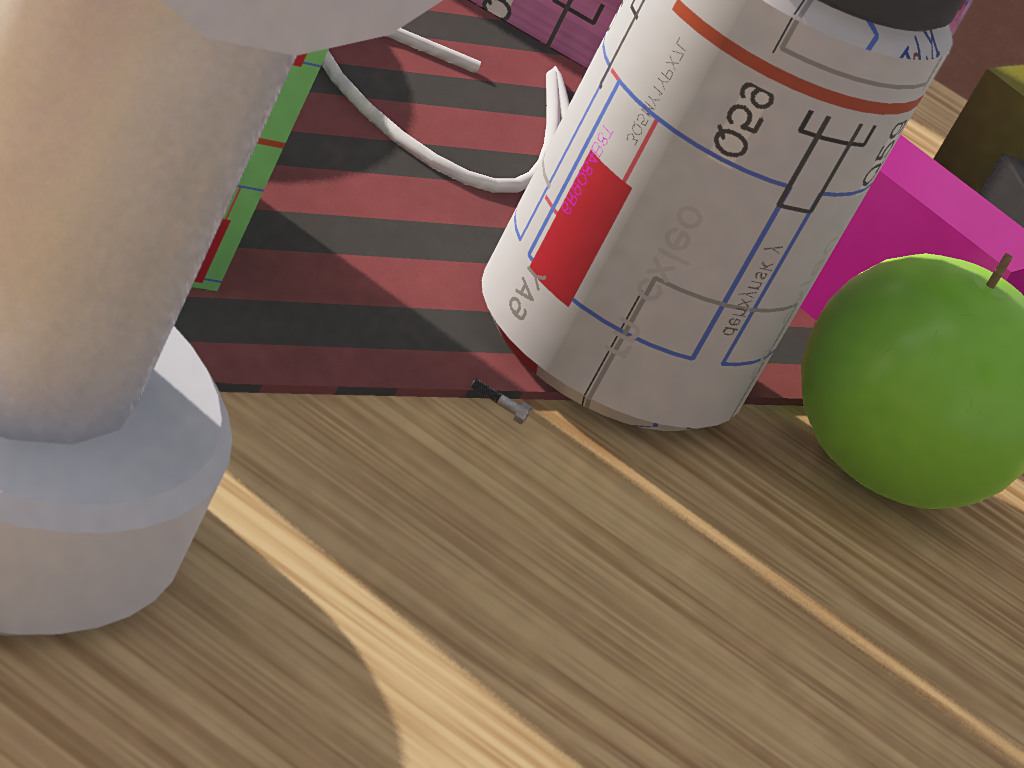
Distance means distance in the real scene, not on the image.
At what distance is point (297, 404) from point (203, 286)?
1.68 inches

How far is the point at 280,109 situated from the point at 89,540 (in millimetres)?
161

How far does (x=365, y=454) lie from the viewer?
68.3cm

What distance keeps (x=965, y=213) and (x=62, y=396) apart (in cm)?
35.8

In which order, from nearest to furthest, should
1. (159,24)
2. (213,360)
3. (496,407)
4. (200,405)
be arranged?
(159,24) → (200,405) → (213,360) → (496,407)

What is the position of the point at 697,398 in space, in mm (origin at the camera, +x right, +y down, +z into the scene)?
(49, 4, 741)

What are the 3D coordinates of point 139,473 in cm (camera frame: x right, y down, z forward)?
(-7.6, 1.8, 57.0)

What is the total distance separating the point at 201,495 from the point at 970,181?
0.445 m

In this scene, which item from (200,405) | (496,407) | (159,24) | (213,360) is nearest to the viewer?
(159,24)

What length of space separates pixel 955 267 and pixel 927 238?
62mm

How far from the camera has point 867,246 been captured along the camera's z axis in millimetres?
838

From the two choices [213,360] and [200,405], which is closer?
[200,405]

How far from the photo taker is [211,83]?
525mm

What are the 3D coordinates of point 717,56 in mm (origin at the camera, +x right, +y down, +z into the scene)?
(51, -81, 692)

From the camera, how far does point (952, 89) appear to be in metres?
3.281

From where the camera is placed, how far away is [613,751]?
626mm

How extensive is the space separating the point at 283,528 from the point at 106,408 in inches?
3.26

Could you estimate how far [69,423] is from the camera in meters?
0.564

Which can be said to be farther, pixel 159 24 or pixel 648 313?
pixel 648 313

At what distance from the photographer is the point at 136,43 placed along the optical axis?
20.31 inches

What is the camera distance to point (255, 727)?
1.896 ft

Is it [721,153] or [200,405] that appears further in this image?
[721,153]

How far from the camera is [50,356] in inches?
21.69
